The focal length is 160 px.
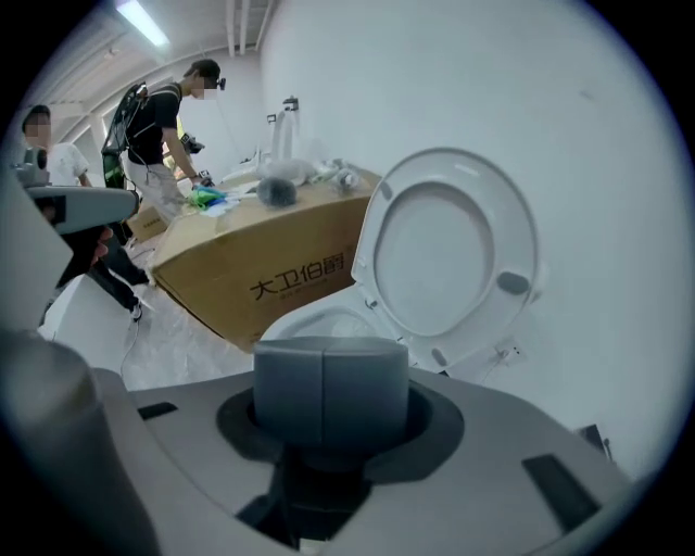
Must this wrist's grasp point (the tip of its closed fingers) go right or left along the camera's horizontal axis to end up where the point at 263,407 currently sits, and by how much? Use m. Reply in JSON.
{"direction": "left", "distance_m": 0.030}

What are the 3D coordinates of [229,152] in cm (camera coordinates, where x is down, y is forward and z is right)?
(-236.1, 222.0, -212.5)

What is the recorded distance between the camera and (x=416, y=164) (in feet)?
0.744

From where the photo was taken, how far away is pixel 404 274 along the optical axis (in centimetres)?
34.1

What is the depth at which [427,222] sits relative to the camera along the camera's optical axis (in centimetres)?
25.6

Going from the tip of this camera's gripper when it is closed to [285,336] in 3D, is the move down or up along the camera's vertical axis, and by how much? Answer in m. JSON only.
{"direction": "down", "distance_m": 0.115}

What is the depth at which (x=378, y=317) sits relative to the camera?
1.570ft

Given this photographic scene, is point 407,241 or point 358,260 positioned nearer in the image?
point 407,241

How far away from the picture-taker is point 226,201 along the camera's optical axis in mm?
463

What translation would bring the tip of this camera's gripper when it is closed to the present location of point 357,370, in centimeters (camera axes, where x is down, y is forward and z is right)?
(-1.6, -4.4, 1.2)

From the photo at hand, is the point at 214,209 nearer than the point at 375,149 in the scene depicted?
Yes

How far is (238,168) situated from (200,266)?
2707 mm

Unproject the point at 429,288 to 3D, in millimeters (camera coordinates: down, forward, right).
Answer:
(16, 288, 159)

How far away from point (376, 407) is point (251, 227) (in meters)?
0.418

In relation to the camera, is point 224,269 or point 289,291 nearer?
point 224,269

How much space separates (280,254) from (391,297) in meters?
0.328

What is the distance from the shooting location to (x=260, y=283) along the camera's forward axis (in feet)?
1.603

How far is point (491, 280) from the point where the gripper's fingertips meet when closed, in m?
0.216

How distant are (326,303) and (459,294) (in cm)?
37.7

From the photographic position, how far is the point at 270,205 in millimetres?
407

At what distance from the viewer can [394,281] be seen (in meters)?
0.374

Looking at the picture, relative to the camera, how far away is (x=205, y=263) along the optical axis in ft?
1.137

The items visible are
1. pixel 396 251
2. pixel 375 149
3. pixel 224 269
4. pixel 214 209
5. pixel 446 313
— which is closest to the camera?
pixel 446 313

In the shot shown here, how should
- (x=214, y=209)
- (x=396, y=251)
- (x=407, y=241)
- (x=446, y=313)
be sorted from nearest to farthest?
(x=446, y=313) < (x=407, y=241) < (x=396, y=251) < (x=214, y=209)

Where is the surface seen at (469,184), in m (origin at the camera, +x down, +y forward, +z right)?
(-0.125, 0.165, 0.162)

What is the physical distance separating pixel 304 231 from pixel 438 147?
0.364 meters

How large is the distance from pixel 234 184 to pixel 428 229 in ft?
2.610
